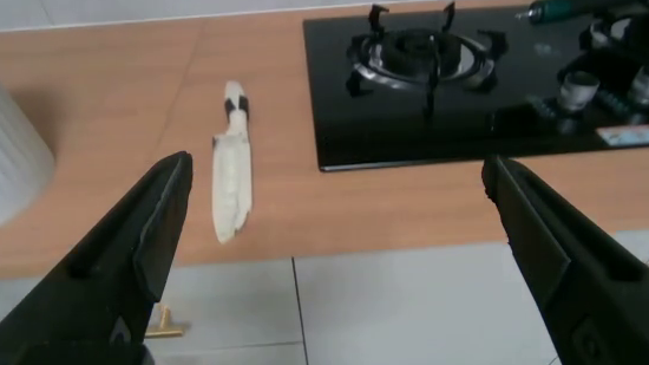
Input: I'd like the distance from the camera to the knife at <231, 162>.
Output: Maybe 43.1 cm.
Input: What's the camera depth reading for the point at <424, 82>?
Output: About 56.8 cm from the camera.
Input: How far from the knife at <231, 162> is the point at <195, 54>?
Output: 32.1 cm
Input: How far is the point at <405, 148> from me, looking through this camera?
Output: I'd estimate 47.4 cm.
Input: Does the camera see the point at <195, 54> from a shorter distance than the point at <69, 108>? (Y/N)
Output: N
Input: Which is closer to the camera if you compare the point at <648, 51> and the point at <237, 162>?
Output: The point at <237, 162> is closer to the camera.
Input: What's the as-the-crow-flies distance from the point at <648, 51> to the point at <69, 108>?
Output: Looks like 83.5 cm.
